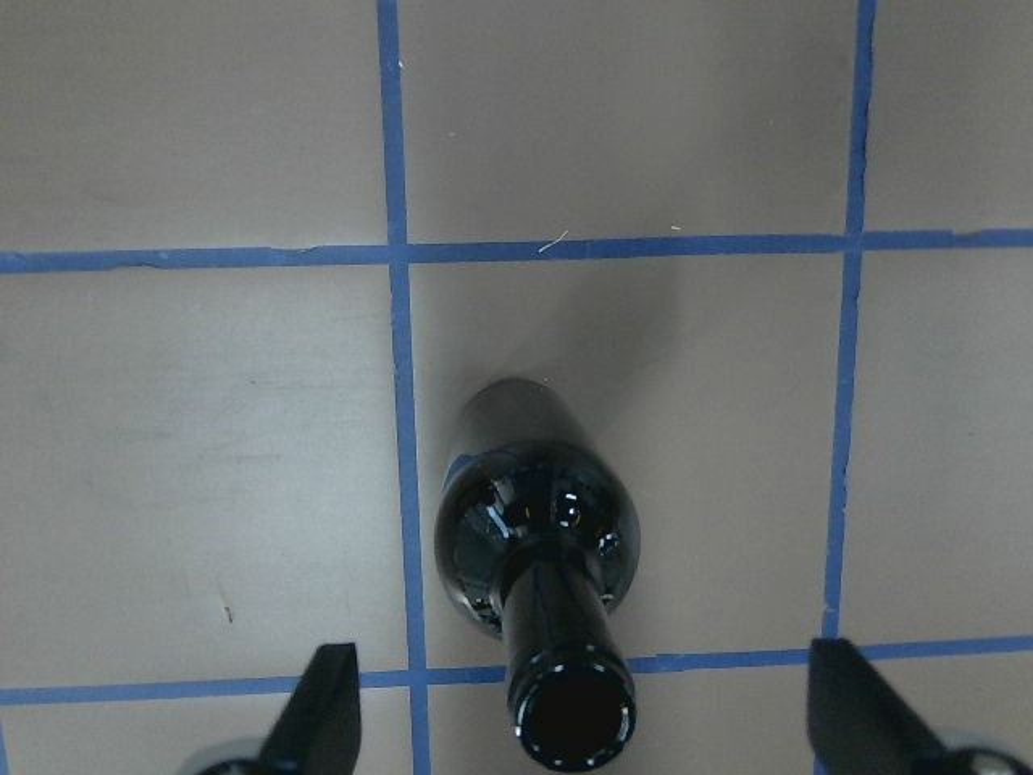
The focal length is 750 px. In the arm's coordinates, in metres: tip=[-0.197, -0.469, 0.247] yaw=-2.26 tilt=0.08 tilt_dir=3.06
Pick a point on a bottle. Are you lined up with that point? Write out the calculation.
Bottle: at (536, 536)
Going straight down, the gripper lands at: (566, 606)
Gap right in the picture ≈ -0.005 m
Gap up in the picture ≈ 0.000 m
Picture right, in the arm's axes = (cos(yaw), sin(yaw)) = (cos(-2.26), sin(-2.26)) = (-0.636, -0.772)
Picture up, in the arm's axes = (-sin(yaw), cos(yaw)) = (0.772, -0.636)
Move = gap right · picture right + gap up · picture up = -0.005 · (-0.636, -0.772) + 0.000 · (0.772, -0.636) = (0.003, 0.004) m
New position = tip + move = (-0.197, -0.469) + (0.003, 0.004) = (-0.194, -0.465) m
Length of the move = √(0.003² + 0.004²) = 0.005 m
Lined up (within 0.02 m)? 0.005 < 0.02, so yes
